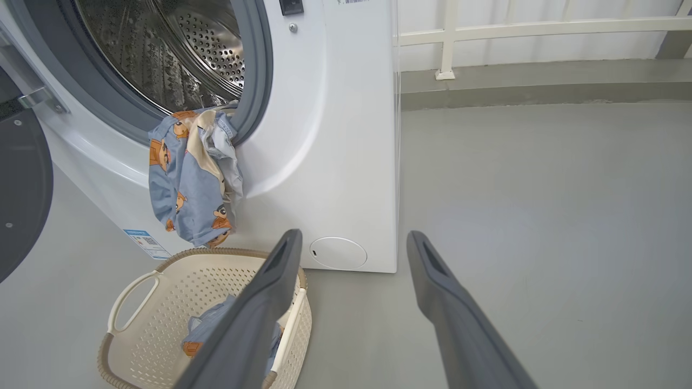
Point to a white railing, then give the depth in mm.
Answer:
[541, 26], 835 mm

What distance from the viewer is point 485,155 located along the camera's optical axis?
73.4 cm

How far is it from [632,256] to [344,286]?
0.539m

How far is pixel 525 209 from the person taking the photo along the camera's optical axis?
1.912ft

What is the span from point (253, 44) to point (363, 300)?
438 millimetres

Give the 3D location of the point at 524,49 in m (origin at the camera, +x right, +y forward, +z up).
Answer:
(0.633, 0.928, 0.497)

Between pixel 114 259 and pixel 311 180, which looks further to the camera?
pixel 114 259

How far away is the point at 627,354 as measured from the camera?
1.184ft

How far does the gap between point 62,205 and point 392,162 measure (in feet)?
3.825

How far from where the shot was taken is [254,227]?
1.530 ft

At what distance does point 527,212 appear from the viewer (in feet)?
1.895

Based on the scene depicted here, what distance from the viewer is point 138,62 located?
19.87 inches

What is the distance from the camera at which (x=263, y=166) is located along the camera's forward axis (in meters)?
0.387

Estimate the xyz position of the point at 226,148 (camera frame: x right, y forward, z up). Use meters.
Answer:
(-0.154, 0.343, 0.053)

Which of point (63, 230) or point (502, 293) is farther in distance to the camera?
point (63, 230)

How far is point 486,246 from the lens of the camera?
1.756ft

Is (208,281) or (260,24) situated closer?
(260,24)

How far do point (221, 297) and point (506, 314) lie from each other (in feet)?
1.732
